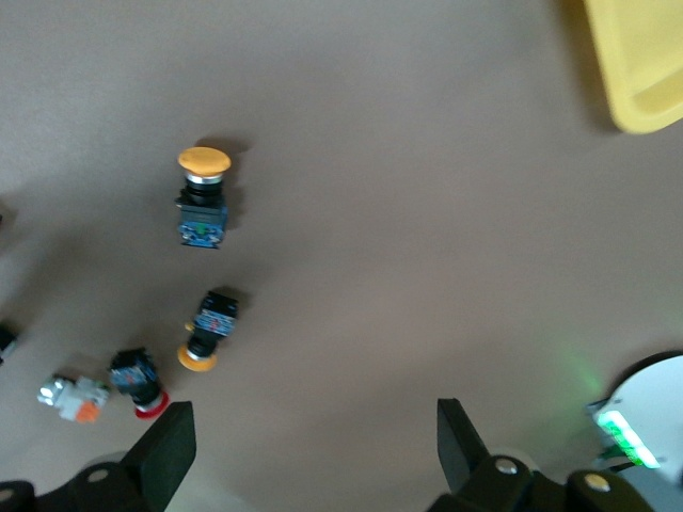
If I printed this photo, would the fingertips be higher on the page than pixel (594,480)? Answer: Yes.
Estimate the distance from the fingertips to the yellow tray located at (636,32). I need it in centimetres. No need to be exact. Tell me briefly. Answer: About 37 centimetres straight-line.
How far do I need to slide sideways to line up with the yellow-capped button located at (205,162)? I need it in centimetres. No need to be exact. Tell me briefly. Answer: 9 centimetres left, more or less.
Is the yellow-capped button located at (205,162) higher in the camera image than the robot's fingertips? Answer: Yes.
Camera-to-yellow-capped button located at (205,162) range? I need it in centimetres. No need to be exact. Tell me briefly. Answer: The depth is 32 centimetres.
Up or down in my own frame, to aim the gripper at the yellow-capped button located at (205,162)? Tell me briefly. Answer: The gripper should go up.
